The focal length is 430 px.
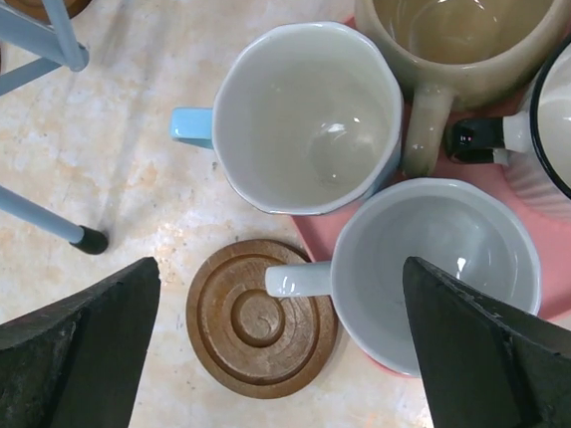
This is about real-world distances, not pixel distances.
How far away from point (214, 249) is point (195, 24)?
0.561 feet

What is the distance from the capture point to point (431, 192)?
7.90 inches

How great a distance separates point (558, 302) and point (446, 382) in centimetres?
18.0

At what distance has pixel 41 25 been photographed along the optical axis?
29.5cm

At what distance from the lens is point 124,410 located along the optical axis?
11.6cm

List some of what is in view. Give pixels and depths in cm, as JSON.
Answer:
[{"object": "pale cup", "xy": [389, 248], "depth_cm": 23.7}]

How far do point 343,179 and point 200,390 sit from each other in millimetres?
189

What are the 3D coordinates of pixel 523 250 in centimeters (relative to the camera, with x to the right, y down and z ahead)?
(10.1, 1.5, 17.9)

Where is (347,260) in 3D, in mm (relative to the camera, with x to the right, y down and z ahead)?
(29, 22, 202)

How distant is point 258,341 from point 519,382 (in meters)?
0.245

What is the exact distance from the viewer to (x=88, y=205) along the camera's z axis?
0.356 meters

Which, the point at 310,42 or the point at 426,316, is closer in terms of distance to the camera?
the point at 426,316

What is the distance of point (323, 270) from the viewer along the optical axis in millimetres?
213

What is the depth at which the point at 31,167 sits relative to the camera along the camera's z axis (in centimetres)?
37.5

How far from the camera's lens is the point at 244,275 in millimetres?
304

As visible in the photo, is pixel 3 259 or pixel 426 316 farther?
pixel 3 259

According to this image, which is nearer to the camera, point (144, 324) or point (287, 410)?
point (144, 324)

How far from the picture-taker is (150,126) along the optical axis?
0.337 metres
